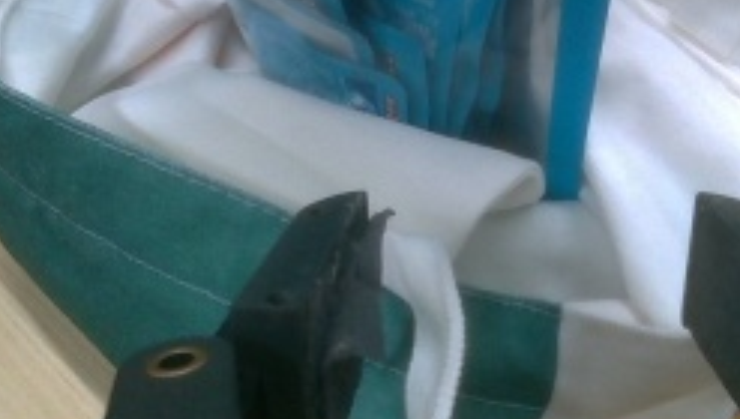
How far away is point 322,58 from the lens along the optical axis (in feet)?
0.587

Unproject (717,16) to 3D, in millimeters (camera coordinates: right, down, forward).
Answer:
(106, -59, 184)

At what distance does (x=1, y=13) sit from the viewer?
0.812 feet

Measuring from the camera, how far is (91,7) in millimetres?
265

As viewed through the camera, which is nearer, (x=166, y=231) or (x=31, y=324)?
(x=166, y=231)

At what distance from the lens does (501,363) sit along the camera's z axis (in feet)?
0.437

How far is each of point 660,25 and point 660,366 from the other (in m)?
0.118

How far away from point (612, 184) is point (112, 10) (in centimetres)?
20.5

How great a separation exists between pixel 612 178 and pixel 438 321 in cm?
7.6

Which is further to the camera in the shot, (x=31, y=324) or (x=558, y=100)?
(x=31, y=324)

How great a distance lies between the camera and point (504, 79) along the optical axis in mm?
165

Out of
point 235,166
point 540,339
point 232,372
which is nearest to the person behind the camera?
point 232,372

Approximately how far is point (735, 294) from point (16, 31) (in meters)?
0.252

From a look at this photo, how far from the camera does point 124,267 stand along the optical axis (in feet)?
0.531

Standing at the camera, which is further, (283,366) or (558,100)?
(558,100)

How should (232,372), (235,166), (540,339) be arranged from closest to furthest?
(232,372) < (540,339) < (235,166)

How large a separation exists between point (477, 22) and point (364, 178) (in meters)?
0.048

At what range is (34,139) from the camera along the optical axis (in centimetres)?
16.6

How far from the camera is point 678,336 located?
0.372 ft

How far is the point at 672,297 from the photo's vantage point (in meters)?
0.160

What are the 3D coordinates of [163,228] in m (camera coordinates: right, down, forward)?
(-0.045, 0.004, 0.154)

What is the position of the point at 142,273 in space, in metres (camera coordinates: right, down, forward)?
(-0.051, 0.015, 0.160)

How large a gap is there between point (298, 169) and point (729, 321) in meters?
0.116
